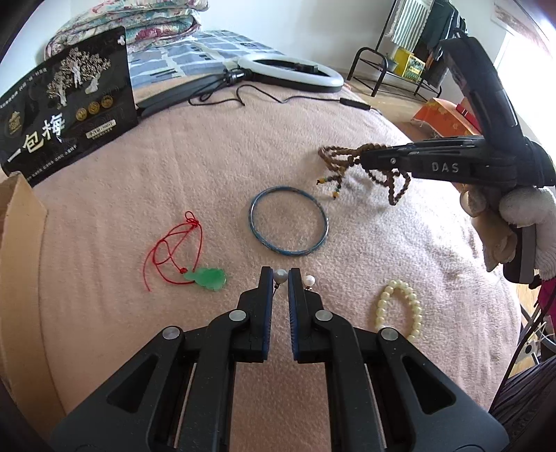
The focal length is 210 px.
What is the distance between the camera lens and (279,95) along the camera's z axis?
331mm

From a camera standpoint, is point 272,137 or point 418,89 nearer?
point 272,137

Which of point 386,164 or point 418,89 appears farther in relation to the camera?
point 418,89

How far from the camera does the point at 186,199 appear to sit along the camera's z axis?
0.581ft

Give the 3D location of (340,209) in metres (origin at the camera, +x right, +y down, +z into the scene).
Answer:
(0.060, -0.009, 0.202)

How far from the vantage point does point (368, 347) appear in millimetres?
63

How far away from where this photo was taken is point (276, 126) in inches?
10.48

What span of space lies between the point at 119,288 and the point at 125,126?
22.0cm

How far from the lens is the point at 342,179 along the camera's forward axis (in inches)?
8.86

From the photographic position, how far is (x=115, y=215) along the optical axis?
0.153 metres

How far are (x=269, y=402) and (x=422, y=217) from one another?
254 mm

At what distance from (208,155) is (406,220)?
23.3 cm

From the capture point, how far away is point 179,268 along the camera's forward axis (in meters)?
0.141

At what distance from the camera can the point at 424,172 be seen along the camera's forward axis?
0.389 feet

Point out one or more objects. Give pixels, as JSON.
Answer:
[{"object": "black snack bag", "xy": [66, 115]}, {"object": "cream bead bracelet", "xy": [399, 310]}, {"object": "pearl earring", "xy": [279, 275]}, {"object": "blue bangle", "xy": [288, 225]}, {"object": "cardboard box", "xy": [21, 250]}]

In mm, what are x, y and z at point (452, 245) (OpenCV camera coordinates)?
(230, 35, 211)

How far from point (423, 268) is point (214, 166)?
0.242 m

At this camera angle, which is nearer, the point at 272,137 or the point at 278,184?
the point at 278,184
